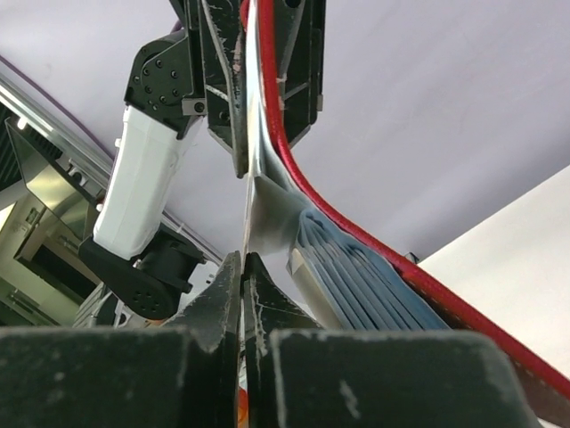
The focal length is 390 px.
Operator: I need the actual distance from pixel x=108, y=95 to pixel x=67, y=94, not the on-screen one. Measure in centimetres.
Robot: 8.5 cm
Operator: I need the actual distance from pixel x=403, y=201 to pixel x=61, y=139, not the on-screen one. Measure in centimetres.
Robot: 64.6 cm
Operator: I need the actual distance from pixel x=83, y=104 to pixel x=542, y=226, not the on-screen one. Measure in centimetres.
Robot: 76.7 cm
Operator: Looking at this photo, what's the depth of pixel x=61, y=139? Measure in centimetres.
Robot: 69.6 cm
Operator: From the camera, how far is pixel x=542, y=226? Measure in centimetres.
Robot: 55.5 cm
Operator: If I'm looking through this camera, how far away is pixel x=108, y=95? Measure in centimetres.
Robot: 66.7 cm
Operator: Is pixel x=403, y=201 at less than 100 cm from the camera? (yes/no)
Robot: yes
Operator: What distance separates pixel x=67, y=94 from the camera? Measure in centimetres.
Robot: 67.5 cm
